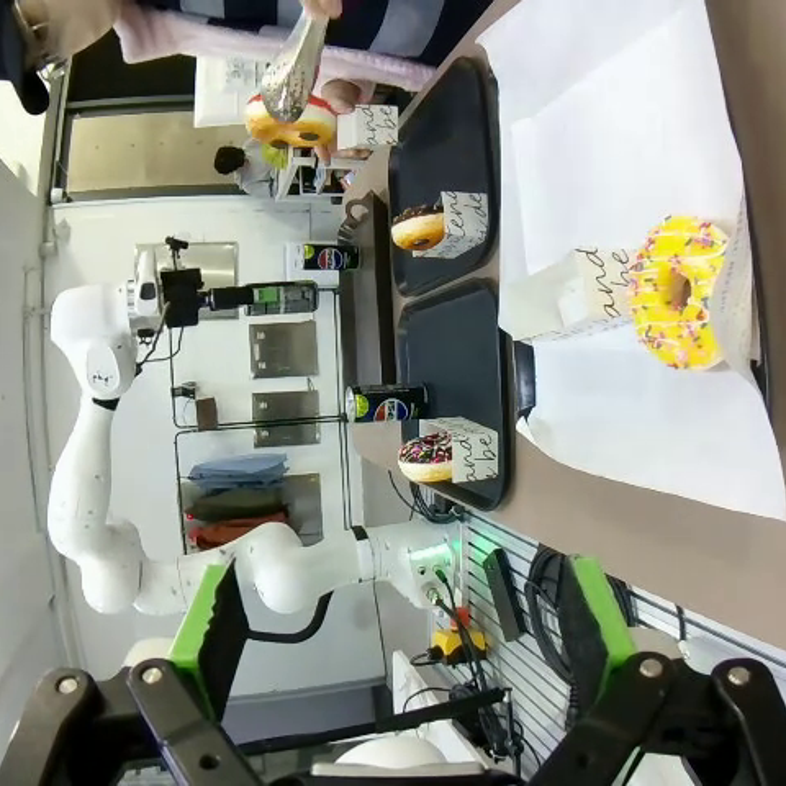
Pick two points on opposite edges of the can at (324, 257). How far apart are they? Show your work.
Real size ≈ 11.0 cm
Opposite edges: (303, 257), (359, 257)
Apparent size = 359 − 303 = 56 px
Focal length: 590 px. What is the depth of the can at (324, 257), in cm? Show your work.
Distance = focal length × real size ÷ apparent size = 590 × 11.0 ÷ 56 = 115.9 cm
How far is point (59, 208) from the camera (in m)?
3.878
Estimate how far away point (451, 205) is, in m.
0.640
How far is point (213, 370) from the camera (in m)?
4.201
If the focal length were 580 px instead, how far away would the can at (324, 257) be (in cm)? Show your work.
Distance = focal length × real size ÷ apparent size = 580 × 11.0 ÷ 56 = 113.9 cm
